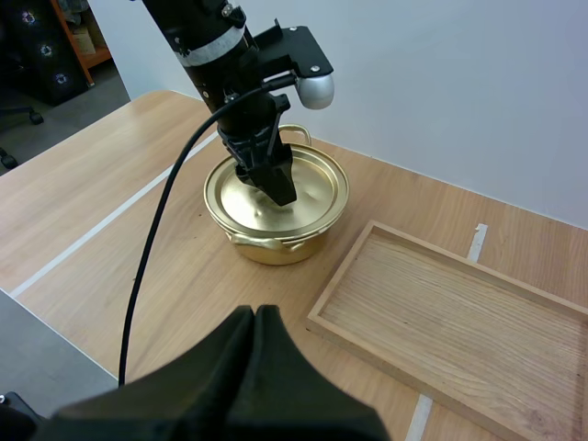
Input: Please compare the pot near (x=277, y=231) and point (x=216, y=138) and say which is nearer to the camera.
Output: the pot near (x=277, y=231)
Input: How far into the scene is point (x=265, y=189), counting from the camera?
Output: approximately 35.1 cm
Input: What distance is the wooden tray near (x=459, y=322) from the camera at?
Output: approximately 37.5 cm
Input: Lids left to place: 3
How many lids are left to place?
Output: 3 lids
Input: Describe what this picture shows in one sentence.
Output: A black robot arm reaches down to the lid of a gold-coloured pot on a wooden table, with a shallow wooden tray nearby and a dark gripper at the bottom of the view.
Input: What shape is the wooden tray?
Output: Rectangular
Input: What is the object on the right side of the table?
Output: A shallow wooden tray
